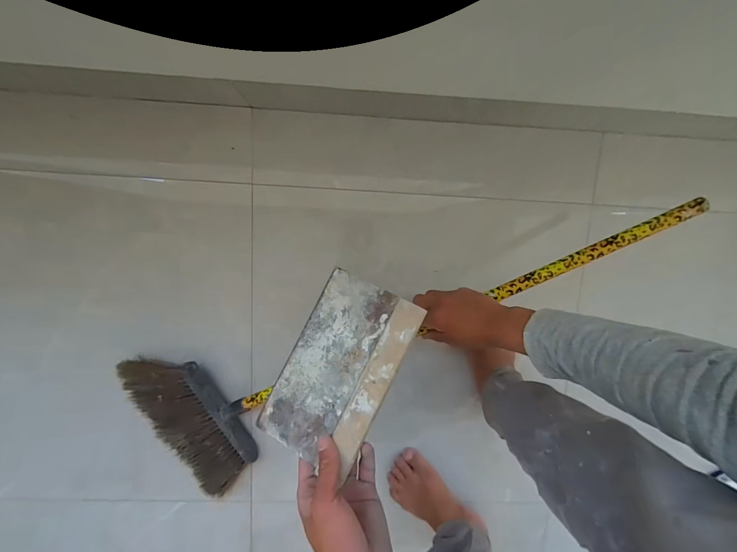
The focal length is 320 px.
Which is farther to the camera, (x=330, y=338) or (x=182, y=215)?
(x=182, y=215)

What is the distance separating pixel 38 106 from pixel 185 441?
59.9 cm

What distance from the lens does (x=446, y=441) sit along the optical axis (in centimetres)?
78.0

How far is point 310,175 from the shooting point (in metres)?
0.531

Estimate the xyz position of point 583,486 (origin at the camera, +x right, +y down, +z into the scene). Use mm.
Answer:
(201, 197, 297)

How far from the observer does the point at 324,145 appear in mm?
519

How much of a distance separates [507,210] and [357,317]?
1.282 ft

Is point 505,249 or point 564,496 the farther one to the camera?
point 505,249

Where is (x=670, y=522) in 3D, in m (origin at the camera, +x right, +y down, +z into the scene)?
(0.202, 0.165, 0.213)

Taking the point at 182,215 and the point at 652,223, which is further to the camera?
the point at 182,215

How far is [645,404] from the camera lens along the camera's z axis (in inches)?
9.99

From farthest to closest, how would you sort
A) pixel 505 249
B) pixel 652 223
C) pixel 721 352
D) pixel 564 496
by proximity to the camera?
pixel 505 249, pixel 652 223, pixel 564 496, pixel 721 352

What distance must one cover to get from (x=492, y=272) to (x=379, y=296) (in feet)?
1.103

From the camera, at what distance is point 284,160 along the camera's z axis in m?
0.530

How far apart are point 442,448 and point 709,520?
0.643m

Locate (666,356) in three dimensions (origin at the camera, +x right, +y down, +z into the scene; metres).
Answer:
(0.231, 0.063, 0.248)

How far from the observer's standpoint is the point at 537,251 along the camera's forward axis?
1.946 feet

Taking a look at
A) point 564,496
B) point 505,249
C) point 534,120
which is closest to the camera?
point 564,496

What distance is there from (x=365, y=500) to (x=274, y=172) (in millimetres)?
478

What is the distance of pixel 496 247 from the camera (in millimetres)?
595

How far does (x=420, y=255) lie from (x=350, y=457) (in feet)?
1.165

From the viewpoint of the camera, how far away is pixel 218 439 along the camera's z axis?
1.847ft

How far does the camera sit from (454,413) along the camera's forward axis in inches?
30.94
